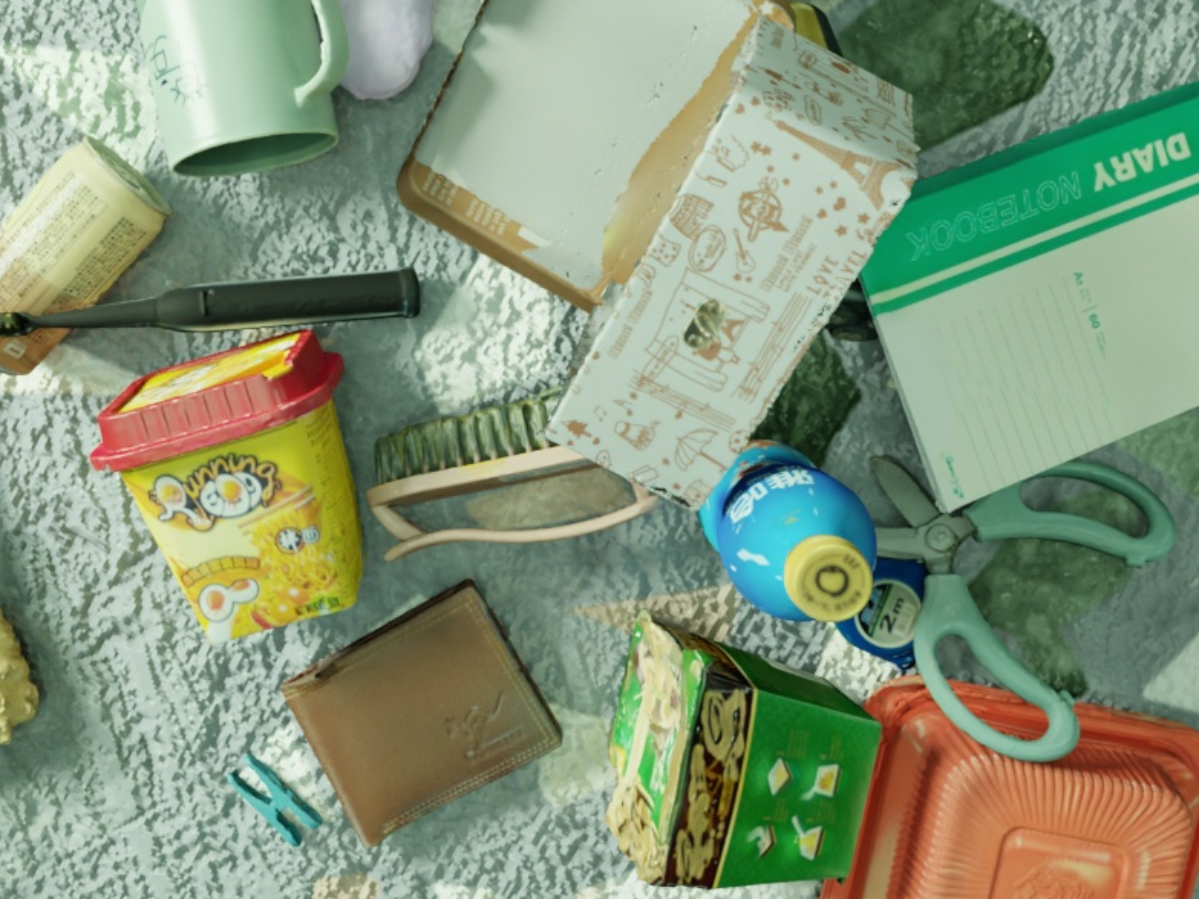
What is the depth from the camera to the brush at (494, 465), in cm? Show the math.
Opposite edges: (384, 558), (657, 498)
Actual size across the line of sight ≈ 13.9 cm
Size in pixels = √((657 − 384)² + (558 − 498)²) = 280 px
Focal length ≈ 1410 px
Distance = focal length × actual size / size in pixels = 1410 × 13.9 / 280 = 70.0 cm
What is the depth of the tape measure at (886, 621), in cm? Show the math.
Opposite edges: (918, 561), (871, 654)
Actual size across the line of sight ≈ 5.3 cm
Size in pixels = √((918 − 871)² + (654 − 561)²) = 104 px
Distance = focal length × actual size / size in pixels = 1410 × 5.3 / 104 = 71.9 cm
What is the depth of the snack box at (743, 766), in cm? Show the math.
Opposite edges: (608, 748), (879, 748)
Actual size across the line of sight ≈ 13.4 cm
Size in pixels = 879 − 608 = 271 px
Distance = focal length × actual size / size in pixels = 1410 × 13.4 / 271 = 69.7 cm
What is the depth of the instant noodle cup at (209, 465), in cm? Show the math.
Opposite edges: (201, 358), (275, 628)
Actual size across the line of sight ≈ 13.7 cm
Size in pixels = √((275 − 201)² + (628 − 358)²) = 280 px
Distance = focal length × actual size / size in pixels = 1410 × 13.7 / 280 = 69.0 cm
